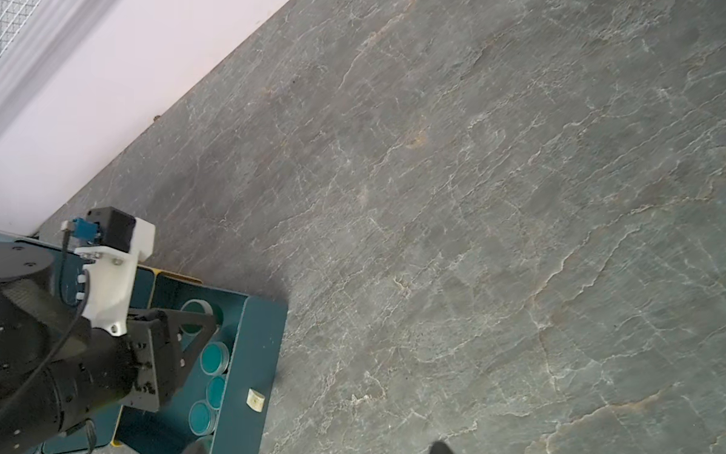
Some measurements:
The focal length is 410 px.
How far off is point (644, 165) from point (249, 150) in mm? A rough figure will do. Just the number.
422
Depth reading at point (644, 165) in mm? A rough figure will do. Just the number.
342
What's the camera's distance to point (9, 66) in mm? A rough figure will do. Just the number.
537
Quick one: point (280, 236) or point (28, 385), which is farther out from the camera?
point (280, 236)
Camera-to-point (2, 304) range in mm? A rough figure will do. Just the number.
186
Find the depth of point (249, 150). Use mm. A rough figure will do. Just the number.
543
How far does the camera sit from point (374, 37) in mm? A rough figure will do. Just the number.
497
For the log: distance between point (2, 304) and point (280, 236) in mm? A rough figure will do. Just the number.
308
